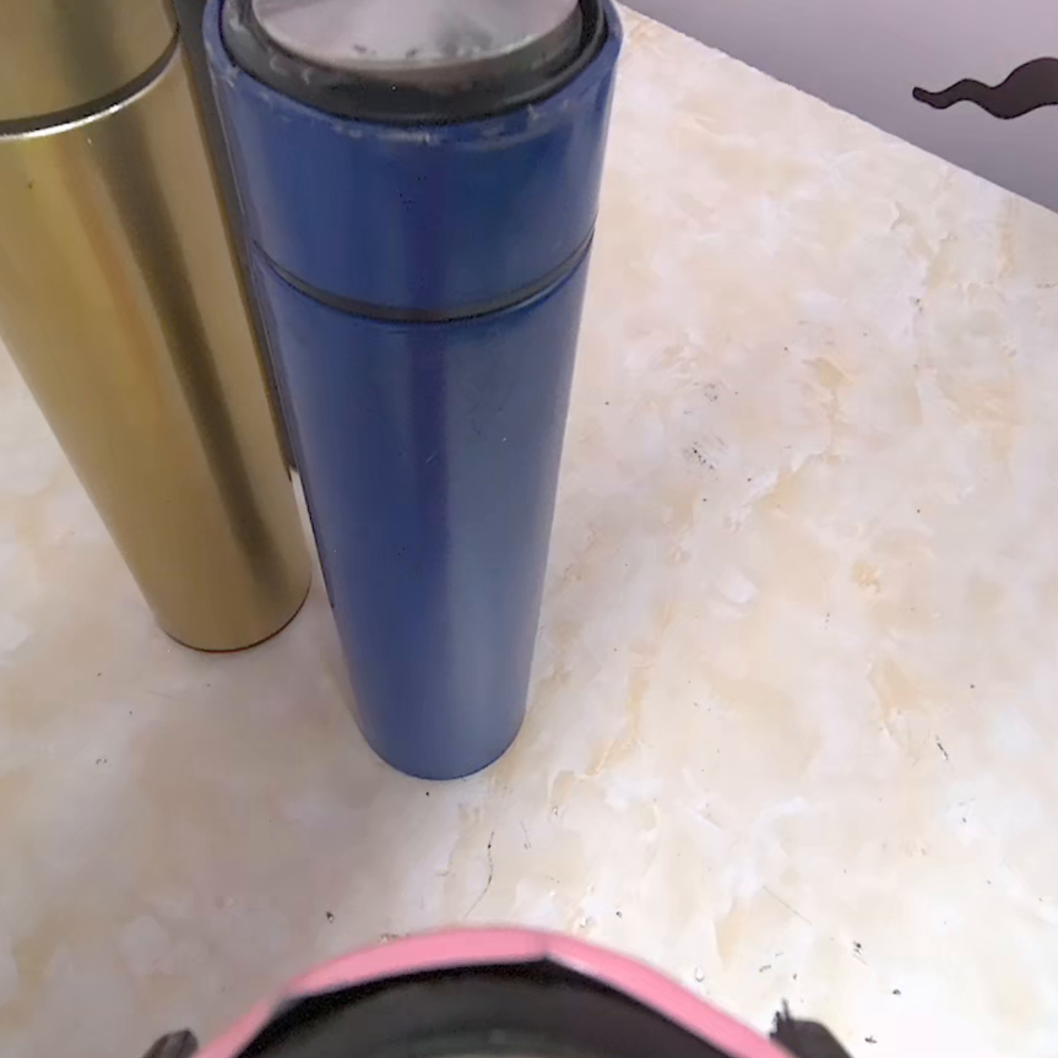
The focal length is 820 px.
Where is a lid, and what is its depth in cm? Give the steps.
Location: (396, 20)
Edges: (224, 20), (601, 20)
Size in pixels = 601 - 224 = 377 px
Physical size ≈ 5.5 cm
Depth = focal length * physical size / size in pixels = 820 * 5.5 / 377 = 12.0 cm
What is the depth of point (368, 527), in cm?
18.2
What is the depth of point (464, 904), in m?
0.275
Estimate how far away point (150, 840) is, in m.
0.281
